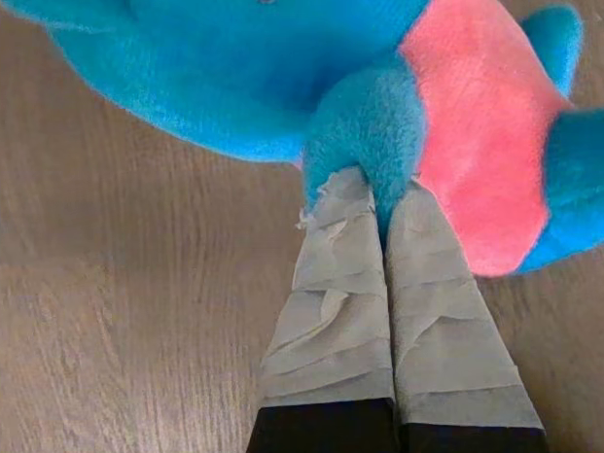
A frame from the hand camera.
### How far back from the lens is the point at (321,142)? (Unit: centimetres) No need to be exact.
Its depth is about 14 centimetres.

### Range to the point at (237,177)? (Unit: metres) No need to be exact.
Depth: 0.64 metres.

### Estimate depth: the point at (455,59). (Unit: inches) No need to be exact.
The point at (455,59) sits about 6 inches away.

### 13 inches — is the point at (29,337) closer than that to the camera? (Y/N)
N.

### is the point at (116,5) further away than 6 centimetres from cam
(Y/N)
Y.

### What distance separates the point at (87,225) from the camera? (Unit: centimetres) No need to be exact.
Estimated at 60 centimetres.

